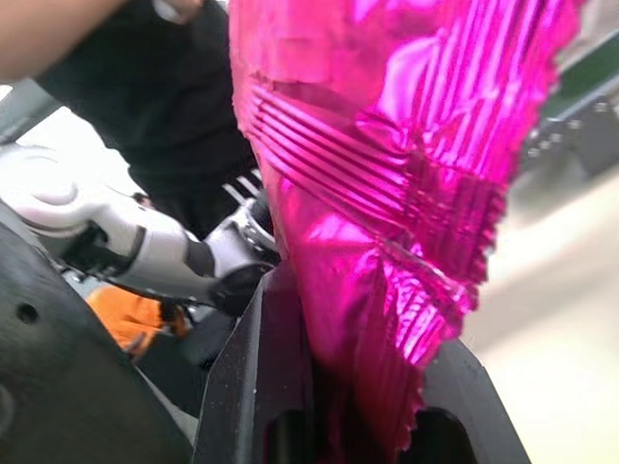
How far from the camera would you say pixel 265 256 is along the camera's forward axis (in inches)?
14.95

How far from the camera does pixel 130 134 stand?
0.846 metres

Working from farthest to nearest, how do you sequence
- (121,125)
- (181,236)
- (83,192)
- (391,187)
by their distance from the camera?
(121,125)
(181,236)
(83,192)
(391,187)

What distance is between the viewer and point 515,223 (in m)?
0.410

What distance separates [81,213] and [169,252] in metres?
0.075

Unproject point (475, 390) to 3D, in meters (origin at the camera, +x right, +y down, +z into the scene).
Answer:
(0.024, 0.023, 0.064)

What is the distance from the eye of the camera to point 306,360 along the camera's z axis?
6.3cm

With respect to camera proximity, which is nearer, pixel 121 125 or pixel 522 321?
pixel 522 321

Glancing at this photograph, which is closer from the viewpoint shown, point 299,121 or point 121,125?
point 299,121

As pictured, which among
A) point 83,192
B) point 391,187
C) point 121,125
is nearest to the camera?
point 391,187

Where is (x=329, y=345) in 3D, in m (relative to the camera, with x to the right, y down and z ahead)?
(0.003, 0.017, 0.064)

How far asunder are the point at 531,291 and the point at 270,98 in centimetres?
32.7

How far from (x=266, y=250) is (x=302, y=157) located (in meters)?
0.317

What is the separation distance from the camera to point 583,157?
1.353 feet

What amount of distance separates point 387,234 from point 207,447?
0.036m

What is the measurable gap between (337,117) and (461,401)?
4.3 cm

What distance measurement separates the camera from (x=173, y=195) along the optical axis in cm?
91.2

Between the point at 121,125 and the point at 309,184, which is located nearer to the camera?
the point at 309,184

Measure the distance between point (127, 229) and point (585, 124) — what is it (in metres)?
0.391

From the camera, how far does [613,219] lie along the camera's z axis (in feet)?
1.116

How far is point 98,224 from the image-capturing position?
294 mm

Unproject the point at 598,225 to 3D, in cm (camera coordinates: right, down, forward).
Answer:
(22.1, -0.5, 34.5)

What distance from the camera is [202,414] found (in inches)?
2.35
